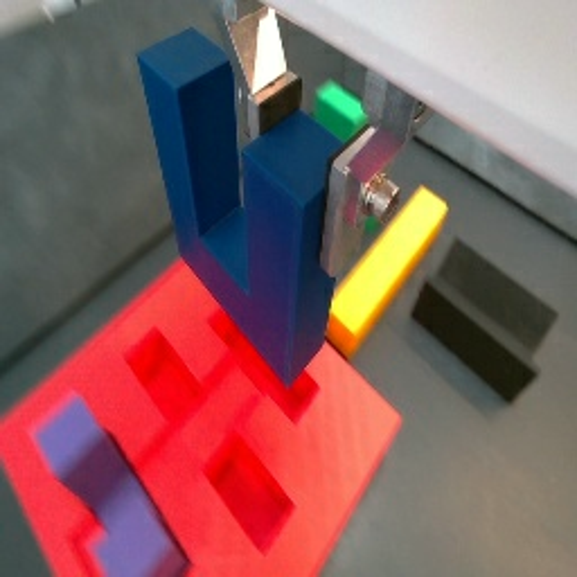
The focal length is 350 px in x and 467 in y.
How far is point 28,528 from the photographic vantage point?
28.7 centimetres

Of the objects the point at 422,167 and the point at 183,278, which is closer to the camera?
the point at 183,278

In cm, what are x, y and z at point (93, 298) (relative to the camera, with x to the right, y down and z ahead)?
(-21.3, 0.6, 39.7)

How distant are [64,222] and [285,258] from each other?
1.102 ft

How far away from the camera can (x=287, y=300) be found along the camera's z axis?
152 millimetres

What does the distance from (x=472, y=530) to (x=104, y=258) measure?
1.375ft

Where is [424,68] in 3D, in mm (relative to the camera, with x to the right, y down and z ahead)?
(27, -32, 67)

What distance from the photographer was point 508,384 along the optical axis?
1.132ft

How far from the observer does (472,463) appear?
1.067 ft

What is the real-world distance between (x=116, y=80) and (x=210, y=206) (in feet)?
0.964

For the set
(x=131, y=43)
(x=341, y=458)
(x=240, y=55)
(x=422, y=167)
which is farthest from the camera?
(x=422, y=167)

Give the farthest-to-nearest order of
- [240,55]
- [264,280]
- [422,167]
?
[422,167]
[264,280]
[240,55]

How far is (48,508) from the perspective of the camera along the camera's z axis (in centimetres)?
24.6

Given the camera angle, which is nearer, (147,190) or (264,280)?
(264,280)

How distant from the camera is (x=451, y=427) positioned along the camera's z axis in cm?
34.1

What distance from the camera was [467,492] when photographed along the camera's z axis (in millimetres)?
313

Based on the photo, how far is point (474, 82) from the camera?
0.062 m

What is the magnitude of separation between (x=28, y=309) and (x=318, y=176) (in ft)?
1.196

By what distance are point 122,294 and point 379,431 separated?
0.975ft

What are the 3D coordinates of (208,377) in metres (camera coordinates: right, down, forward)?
(-0.063, 0.055, 0.302)

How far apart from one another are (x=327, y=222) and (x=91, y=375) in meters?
0.252

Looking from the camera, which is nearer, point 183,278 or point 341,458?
point 341,458

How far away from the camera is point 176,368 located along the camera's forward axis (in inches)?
13.27
